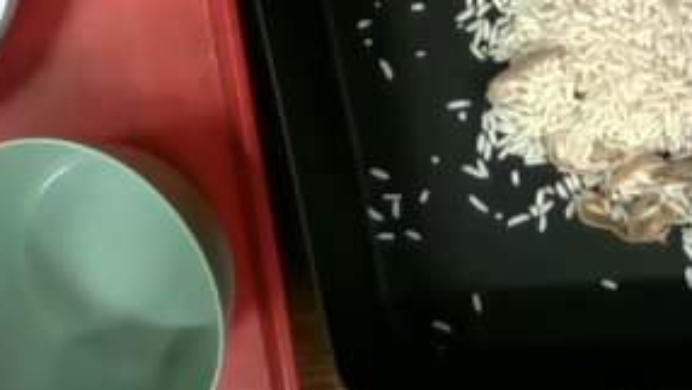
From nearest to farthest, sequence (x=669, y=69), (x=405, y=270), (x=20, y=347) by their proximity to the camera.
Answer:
(x=669, y=69) < (x=405, y=270) < (x=20, y=347)

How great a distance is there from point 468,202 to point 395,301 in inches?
1.74

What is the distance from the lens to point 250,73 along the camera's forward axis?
25.8 cm

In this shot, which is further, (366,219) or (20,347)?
(20,347)

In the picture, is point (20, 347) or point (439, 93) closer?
point (439, 93)

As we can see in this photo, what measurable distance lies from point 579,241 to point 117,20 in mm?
173

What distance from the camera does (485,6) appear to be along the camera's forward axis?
0.25 m

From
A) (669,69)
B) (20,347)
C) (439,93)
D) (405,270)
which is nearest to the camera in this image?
(669,69)

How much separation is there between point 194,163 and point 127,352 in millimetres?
85

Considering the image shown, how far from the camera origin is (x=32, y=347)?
302 millimetres

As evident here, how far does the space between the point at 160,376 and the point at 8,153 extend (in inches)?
4.14

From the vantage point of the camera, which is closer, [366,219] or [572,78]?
[572,78]

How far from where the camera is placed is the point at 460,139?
26.0 centimetres

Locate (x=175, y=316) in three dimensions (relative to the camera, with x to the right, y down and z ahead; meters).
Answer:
(-0.066, 0.047, 0.301)

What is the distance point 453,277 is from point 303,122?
0.07 m

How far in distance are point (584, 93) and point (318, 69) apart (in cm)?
8.0

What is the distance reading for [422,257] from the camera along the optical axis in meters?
0.28

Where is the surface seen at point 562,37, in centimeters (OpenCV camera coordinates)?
(6.2, -4.7, 24.1)

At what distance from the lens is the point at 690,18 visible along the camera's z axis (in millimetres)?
232

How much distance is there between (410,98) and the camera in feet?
0.85

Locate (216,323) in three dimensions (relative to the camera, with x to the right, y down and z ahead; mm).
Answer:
(-41, 40, 246)

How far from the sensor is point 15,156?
258 millimetres

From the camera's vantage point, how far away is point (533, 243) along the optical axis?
26.5 cm
